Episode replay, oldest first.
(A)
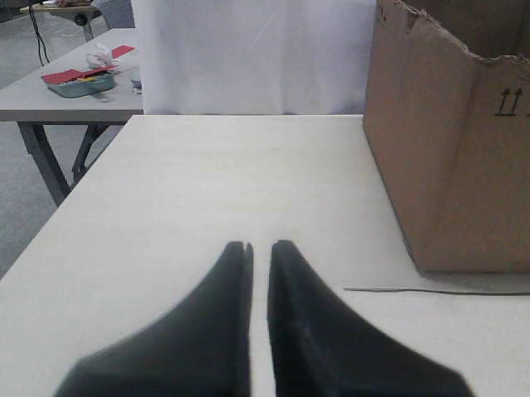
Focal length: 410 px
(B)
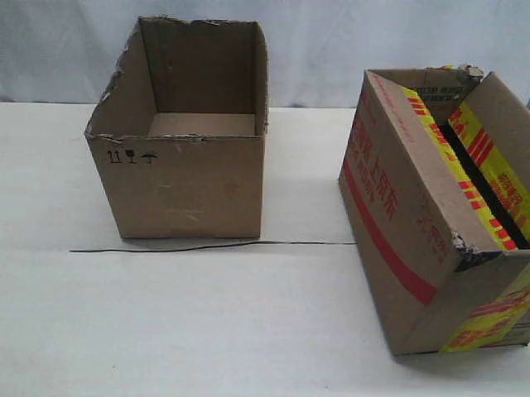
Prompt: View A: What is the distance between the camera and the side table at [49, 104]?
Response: around 91.0cm

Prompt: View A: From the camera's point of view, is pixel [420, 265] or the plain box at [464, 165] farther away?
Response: pixel [420, 265]

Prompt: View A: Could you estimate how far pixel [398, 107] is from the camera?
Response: around 41.3cm

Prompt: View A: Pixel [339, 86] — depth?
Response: around 66.1cm

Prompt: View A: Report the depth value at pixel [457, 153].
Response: around 28.3cm

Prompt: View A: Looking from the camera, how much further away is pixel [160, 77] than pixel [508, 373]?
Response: around 40.5cm

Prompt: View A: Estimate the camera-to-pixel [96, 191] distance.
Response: around 51.1cm

